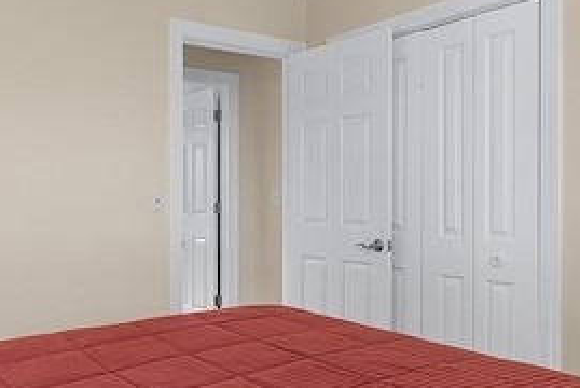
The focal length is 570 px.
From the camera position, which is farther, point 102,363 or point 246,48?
point 246,48

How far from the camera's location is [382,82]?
3.11 meters

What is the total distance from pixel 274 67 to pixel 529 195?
7.46 feet

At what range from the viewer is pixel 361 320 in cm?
318

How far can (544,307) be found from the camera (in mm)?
2501

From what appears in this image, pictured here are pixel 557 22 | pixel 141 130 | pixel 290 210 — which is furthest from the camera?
pixel 290 210

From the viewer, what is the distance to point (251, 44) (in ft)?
11.6

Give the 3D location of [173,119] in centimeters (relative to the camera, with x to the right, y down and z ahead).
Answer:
(-67, -41, 315)

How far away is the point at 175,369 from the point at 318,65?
2467 millimetres

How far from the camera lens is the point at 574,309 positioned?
7.94ft

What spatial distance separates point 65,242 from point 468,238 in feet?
6.60

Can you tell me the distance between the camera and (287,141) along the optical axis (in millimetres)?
3717

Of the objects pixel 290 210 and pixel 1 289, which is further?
pixel 290 210

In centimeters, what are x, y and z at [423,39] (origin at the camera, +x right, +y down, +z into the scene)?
(69, -81, 306)

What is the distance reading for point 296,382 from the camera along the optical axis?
4.17ft

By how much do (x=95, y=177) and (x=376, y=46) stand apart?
166 cm

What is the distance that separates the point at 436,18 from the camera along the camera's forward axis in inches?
117

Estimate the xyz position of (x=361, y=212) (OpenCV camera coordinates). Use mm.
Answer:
(386, 108, 3205)

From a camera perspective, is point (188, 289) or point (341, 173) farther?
point (188, 289)

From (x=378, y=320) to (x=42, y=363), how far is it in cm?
198

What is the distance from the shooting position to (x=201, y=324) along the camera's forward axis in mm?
1851

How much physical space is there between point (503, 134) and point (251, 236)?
2303 mm

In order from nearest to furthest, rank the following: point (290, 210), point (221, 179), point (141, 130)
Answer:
1. point (141, 130)
2. point (290, 210)
3. point (221, 179)
